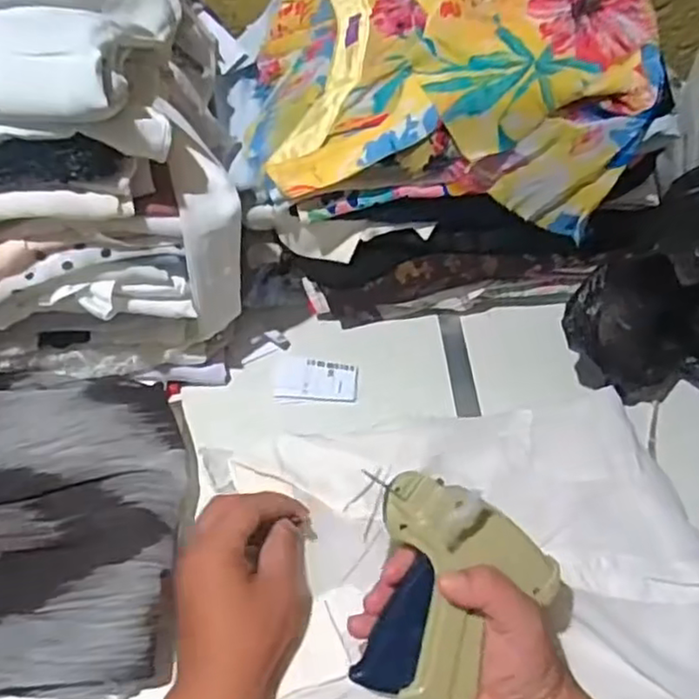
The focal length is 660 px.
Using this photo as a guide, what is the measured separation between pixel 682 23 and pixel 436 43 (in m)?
0.348

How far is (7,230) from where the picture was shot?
433mm

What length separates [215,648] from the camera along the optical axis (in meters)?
0.383

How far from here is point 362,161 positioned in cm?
51.0

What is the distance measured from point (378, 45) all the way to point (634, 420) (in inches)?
14.97

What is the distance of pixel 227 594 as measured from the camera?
1.316ft

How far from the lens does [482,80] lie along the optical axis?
49.5cm

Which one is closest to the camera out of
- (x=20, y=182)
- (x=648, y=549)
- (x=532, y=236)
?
(x=20, y=182)

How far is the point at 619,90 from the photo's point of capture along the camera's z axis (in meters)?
0.505

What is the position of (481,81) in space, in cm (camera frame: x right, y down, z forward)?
(10.0, -20.3, 49.5)

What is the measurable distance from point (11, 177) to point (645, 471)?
1.640 feet

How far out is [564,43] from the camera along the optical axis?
501 mm

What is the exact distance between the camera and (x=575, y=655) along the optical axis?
441 mm

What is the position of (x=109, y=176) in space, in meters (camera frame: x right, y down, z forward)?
(-0.156, -0.113, 0.430)

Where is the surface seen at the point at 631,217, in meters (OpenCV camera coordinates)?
(0.260, -0.121, 0.606)

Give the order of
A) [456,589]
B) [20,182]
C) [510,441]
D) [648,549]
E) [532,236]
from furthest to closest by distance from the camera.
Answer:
1. [532,236]
2. [510,441]
3. [648,549]
4. [20,182]
5. [456,589]

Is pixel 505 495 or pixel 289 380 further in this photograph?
pixel 289 380

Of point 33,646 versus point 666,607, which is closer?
point 33,646

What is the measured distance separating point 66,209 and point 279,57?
267mm

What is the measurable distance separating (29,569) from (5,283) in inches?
7.39

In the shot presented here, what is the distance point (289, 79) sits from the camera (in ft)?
1.877

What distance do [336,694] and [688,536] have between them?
0.282 meters
